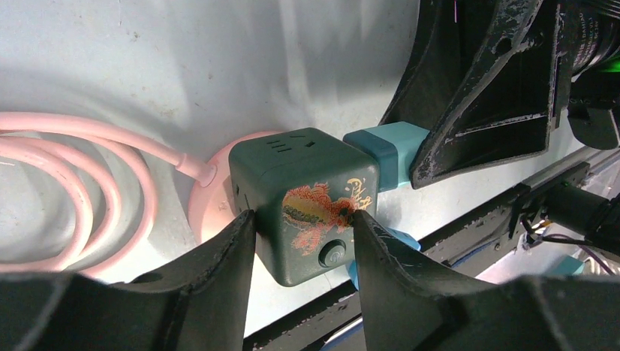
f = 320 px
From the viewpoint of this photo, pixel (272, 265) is 0.142 metres away.
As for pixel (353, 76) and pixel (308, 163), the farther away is pixel (353, 76).
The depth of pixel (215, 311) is 0.081 metres.
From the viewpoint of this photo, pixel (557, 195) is 0.479 metres away.
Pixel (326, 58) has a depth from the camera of 0.210 metres.
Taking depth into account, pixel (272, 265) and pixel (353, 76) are 0.147 metres apart.
